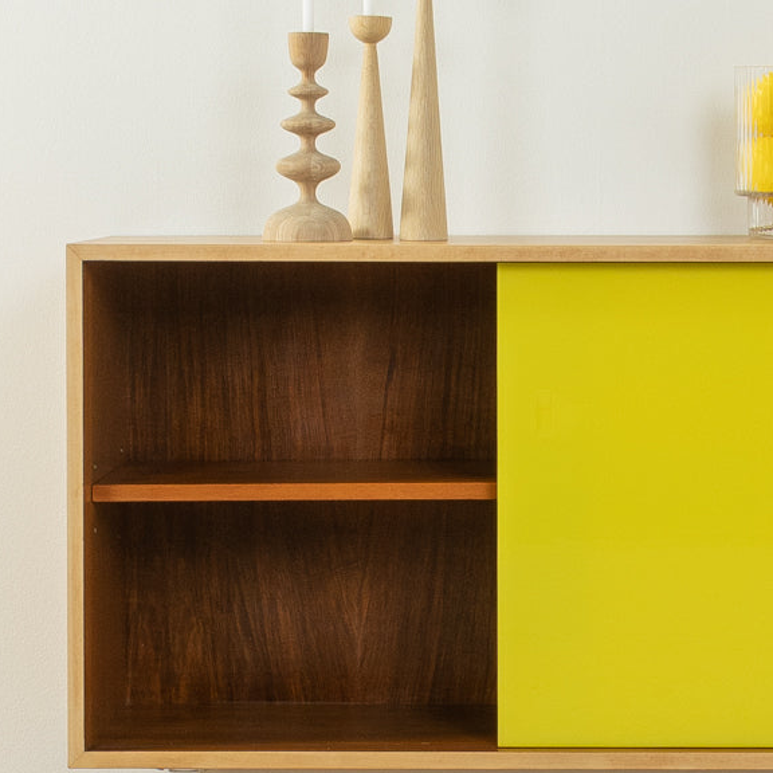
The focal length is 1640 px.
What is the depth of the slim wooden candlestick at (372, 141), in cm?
221.1
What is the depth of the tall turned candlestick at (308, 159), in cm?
219.1
